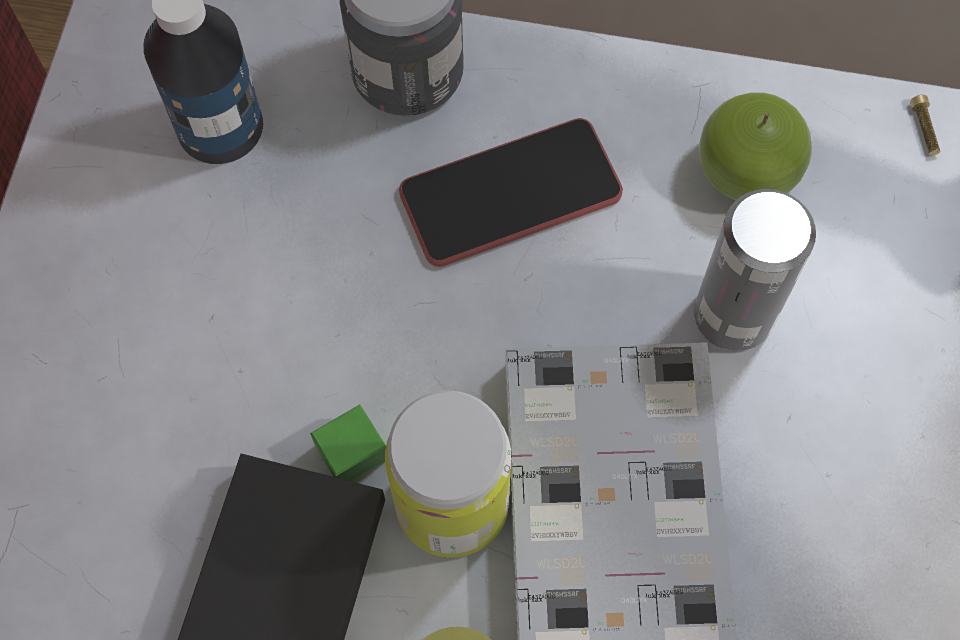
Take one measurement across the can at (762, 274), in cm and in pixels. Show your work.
True size ≈ 5.1 cm
Edge pixels: (713, 250), (791, 289)
Apparent size = √((791 − 713)² + (289 − 250)²) = 87 px
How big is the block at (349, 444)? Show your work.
True size ≈ 3.8 cm
Edge pixels: (334, 419), (366, 471)
Apparent size = √((366 − 334)² + (471 − 419)²) = 61 px
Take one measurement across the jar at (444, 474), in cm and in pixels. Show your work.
True size ≈ 6.8 cm
Edge pixels: (387, 474), (509, 474)
Apparent size = 509 − 387 = 122 px
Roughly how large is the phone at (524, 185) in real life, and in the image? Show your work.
True size ≈ 14.3 cm
Edge pixels: (413, 226), (607, 156)
Apparent size = √((607 − 413)² + (226 − 156)²) = 206 px
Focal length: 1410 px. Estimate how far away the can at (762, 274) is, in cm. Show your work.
Depth = focal length × true size ÷ apparent size = 1410 × 5.1 ÷ 87 = 82.7 cm
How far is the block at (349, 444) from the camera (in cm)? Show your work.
Depth = focal length × true size ÷ apparent size = 1410 × 3.8 ÷ 61 = 87.8 cm
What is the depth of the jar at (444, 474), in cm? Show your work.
Depth = focal length × true size ÷ apparent size = 1410 × 6.8 ÷ 122 = 78.6 cm
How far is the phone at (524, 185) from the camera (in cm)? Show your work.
Depth = focal length × true size ÷ apparent size = 1410 × 14.3 ÷ 206 = 97.9 cm
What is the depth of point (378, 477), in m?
0.889
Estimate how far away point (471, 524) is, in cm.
79.6
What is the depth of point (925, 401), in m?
0.906
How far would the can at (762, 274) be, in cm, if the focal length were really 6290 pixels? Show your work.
Depth = focal length × true size ÷ apparent size = 6290 × 5.1 ÷ 87 = 368.7 cm
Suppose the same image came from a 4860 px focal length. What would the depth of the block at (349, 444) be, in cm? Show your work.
Depth = focal length × true size ÷ apparent size = 4860 × 3.8 ÷ 61 = 302.8 cm
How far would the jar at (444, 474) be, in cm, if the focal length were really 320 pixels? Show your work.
Depth = focal length × true size ÷ apparent size = 320 × 6.8 ÷ 122 = 17.8 cm
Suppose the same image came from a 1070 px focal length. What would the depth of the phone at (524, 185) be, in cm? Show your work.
Depth = focal length × true size ÷ apparent size = 1070 × 14.3 ÷ 206 = 74.3 cm
